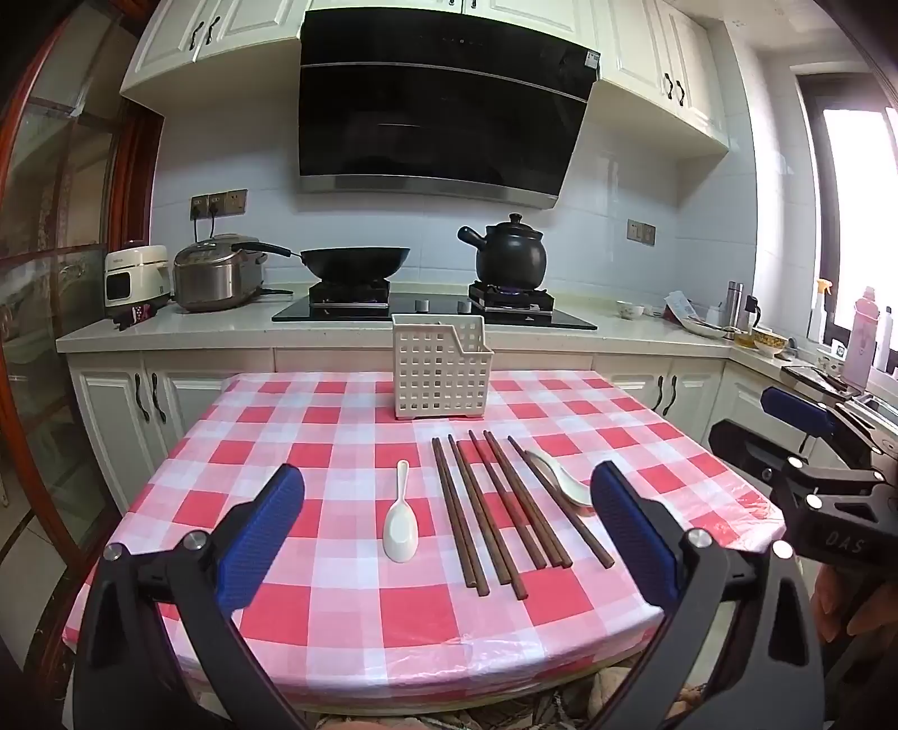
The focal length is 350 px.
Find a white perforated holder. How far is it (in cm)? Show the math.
Position in the image: (441, 368)
Endpoints: (393, 367), (491, 365)
Apparent size = sqrt((491 - 393)**2 + (367 - 365)**2) = 98 px
True size ~ 14.4 cm
Distance from the camera = focal length * true size / apparent size = 350 * 14.4 / 98 = 51.4 cm
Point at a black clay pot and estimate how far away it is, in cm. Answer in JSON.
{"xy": [508, 253], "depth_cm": 90.8}
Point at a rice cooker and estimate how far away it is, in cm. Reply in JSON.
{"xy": [216, 275], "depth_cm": 77.6}
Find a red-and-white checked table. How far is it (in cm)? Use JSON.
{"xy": [315, 416], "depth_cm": 51.0}
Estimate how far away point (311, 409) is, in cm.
53.1
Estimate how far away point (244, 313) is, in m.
0.783
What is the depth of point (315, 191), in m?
1.065
